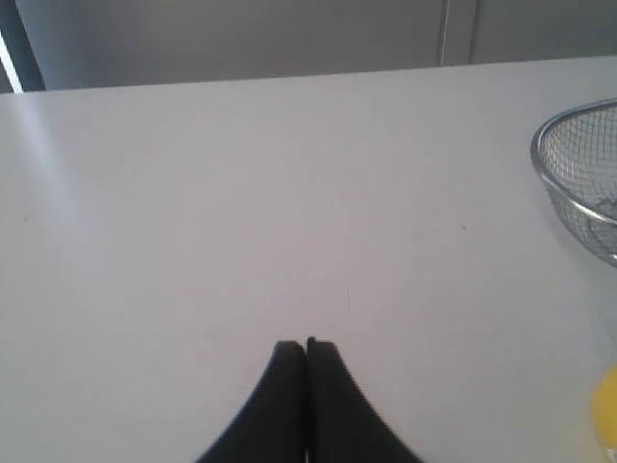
[request] Of the two sideways gaps around the basket at pixel (590, 149), is the gap to the left border the larger one?
[reply] yes
[request] Would the basket at pixel (590, 149) mostly fit inside a crop of the image's left half?
[reply] no
